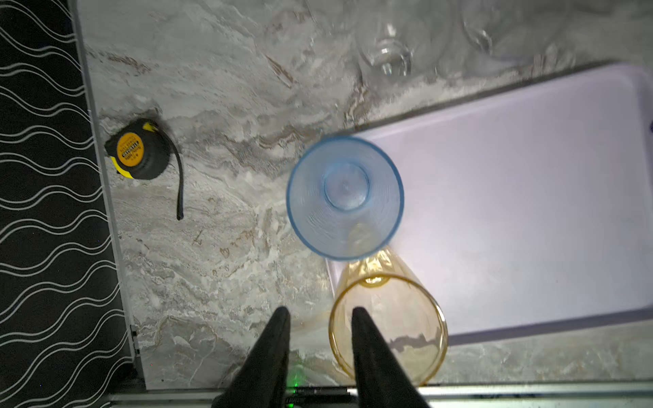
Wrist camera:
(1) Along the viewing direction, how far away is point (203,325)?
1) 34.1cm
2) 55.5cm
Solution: 1) 34.1cm
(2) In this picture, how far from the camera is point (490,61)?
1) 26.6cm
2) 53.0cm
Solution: 1) 26.6cm
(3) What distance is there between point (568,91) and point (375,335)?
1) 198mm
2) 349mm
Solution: 2) 349mm
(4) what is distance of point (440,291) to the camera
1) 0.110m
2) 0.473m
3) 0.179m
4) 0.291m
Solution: 4) 0.291m
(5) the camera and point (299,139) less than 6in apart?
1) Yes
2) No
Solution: 2) No
